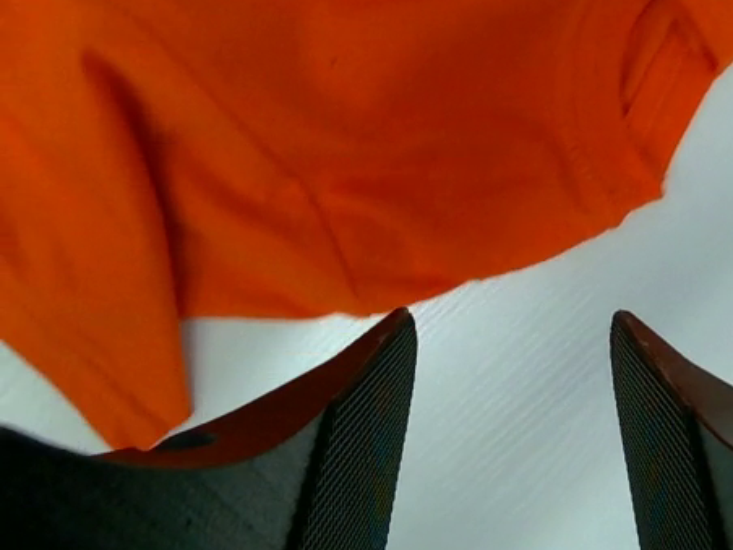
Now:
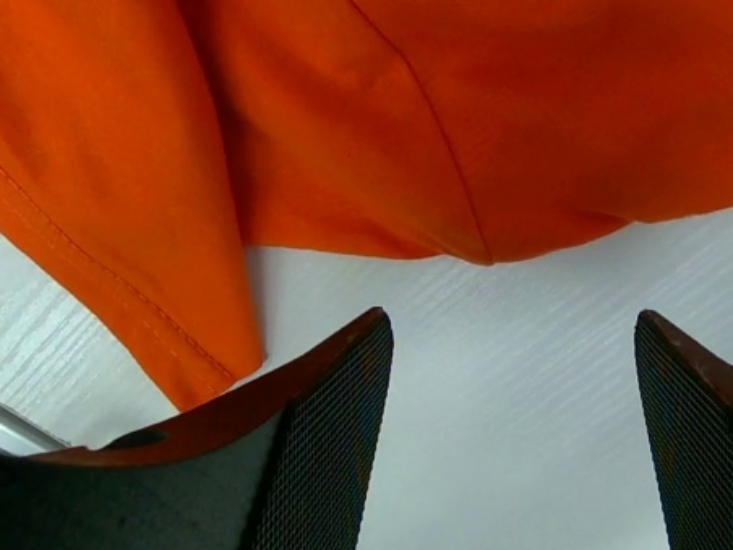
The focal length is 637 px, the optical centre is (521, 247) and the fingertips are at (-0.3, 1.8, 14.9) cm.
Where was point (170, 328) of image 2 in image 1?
[116, 389]
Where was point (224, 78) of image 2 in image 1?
[170, 200]
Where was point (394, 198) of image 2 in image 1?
[293, 274]
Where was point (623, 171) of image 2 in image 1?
[451, 245]
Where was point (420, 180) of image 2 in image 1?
[312, 261]
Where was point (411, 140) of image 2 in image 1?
[304, 233]
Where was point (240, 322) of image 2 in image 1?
[174, 380]
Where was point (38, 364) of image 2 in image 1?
out of view
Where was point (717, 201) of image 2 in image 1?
[518, 262]
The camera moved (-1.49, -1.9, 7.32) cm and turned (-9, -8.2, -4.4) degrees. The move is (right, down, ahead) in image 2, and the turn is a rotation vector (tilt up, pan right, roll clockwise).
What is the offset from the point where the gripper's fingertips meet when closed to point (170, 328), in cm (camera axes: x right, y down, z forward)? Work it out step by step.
Same point in image 1: (116, 389)
Lens distortion: small
Corrected for the turn = (116, 389) rotated by (9, 8.2, 4.4) degrees = (235, 255)
Shift in y = 255 - 328 = -73 px
Pixels from centre = 255 - 247 = 8 px
Depth = (focal length · move down - pixels from centre · move ahead) / shift = (637 · (-1.9) - 8 · 7.32) / (-73) = (-1210.3 - 58.56) / (-73) = -1268.86 / (-73) = 17.4 cm
Right of the camera = (x - centre x) · depth / focal length = (170 - 521) · 17.4 / 637 = -9.6 cm
Down from the camera = (y - centre y) · depth / focal length = (328 - 247) · 17.4 / 637 = 2.2 cm
From the fingertips = (right, down, depth) - fingertips = (-9.6, 2.2, 17.4) - (-0.3, 1.8, 14.9) = (-9.3, 0.4, 2.5) cm
Is that point where the fingertips would close? no
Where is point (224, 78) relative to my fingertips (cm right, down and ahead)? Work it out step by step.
Same point in image 1: (170, 200)
Lens distortion: small
Corrected for the turn = (170, 200) rotated by (9, 8.2, 4.4) degrees = (282, 81)
Shift in x = 282 - 224 = 58 px
Pixels from centre = 282 - 521 = -239 px
Depth = (focal length · move right - pixels from centre · move ahead) / shift = (637 · (-1.49) - (-239) · 7.32) / 58 = (-949.13 - (-1749.48)) / 58 = 800.35 / 58 = 13.8 cm
Right of the camera = (x - centre x) · depth / focal length = (224 - 521) · 13.8 / 637 = -6.4 cm
Down from the camera = (y - centre y) · depth / focal length = (78 - 247) · 13.8 / 637 = -3.7 cm
From the fingertips = (right, down, depth) - fingertips = (-6.4, -3.7, 13.8) - (-0.3, 1.8, 14.9) = (-6.1, -5.5, -1.1) cm
Is that point where the fingertips would close? no
